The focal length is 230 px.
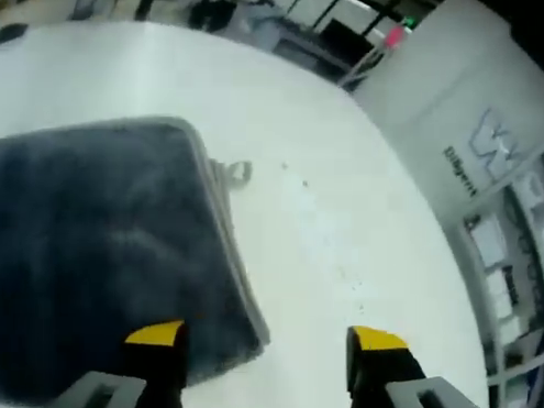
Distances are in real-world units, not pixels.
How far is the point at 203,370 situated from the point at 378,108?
2.951m

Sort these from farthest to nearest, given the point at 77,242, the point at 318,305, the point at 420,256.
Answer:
the point at 420,256 → the point at 318,305 → the point at 77,242

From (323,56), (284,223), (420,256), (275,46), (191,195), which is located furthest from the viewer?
(323,56)

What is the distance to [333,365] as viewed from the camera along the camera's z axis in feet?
0.538

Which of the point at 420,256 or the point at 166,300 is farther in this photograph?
the point at 420,256

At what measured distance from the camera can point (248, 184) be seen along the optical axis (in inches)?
9.14

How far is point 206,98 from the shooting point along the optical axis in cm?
28.2

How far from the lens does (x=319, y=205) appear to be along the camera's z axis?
0.909 feet

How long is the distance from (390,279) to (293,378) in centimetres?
20.4

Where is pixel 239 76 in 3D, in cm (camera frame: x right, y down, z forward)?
(-5.7, -23.4, 37.7)

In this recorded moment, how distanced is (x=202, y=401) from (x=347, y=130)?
556 mm

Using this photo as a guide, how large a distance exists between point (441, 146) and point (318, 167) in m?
2.355

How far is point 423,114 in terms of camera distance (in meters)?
2.022

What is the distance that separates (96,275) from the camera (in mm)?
93

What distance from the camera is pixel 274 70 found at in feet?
1.655

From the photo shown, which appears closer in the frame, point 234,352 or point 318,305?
point 234,352

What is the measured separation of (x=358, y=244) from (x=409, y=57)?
293.6cm

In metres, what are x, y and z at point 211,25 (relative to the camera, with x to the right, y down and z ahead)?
(-0.709, -2.248, 2.209)

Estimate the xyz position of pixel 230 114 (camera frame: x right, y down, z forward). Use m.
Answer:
(-0.053, -0.117, 0.287)

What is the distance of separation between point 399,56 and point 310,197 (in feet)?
9.714

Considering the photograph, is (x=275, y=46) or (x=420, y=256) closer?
(x=420, y=256)

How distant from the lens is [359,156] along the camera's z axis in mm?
457

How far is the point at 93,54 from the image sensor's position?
0.220m
